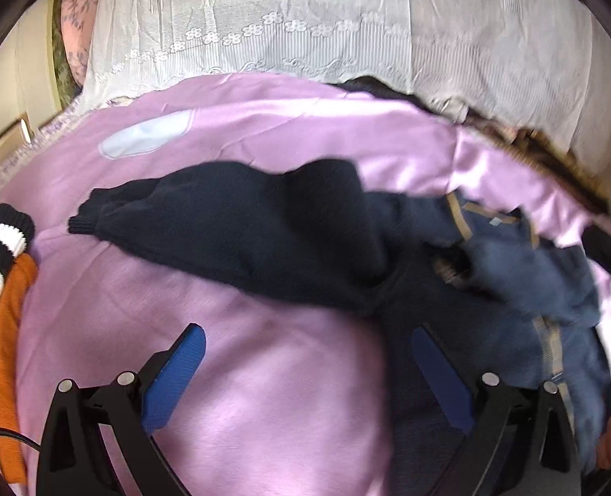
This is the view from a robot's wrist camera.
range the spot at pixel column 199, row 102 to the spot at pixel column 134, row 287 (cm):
39.3
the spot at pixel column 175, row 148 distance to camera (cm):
26.0
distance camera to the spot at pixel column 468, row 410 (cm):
5.2
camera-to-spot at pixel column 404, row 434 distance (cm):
9.6
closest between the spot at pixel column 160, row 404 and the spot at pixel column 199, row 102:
spot at pixel column 160, row 404
